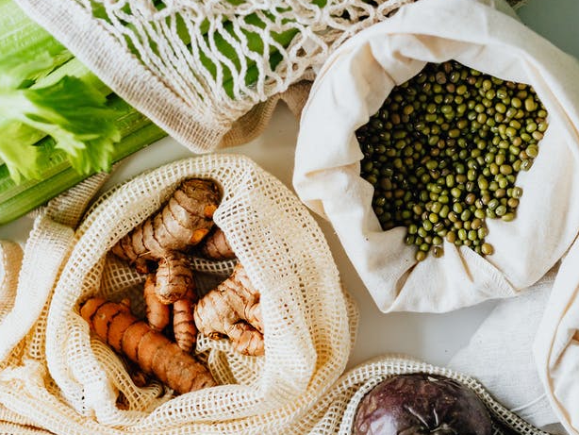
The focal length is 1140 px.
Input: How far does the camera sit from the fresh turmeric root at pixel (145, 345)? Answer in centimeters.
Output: 55.4 cm.
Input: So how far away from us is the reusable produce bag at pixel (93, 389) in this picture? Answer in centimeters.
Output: 53.4 cm, roughly.
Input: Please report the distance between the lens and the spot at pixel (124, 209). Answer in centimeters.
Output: Somewhere near 53.9 cm.
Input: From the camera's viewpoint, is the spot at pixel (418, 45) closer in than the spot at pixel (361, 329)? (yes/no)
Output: yes
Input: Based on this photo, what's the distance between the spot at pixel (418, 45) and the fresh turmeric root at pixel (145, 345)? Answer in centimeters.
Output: Estimated: 20.0 cm.
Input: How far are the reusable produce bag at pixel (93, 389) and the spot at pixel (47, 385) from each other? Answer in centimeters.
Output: approx 3.6 cm
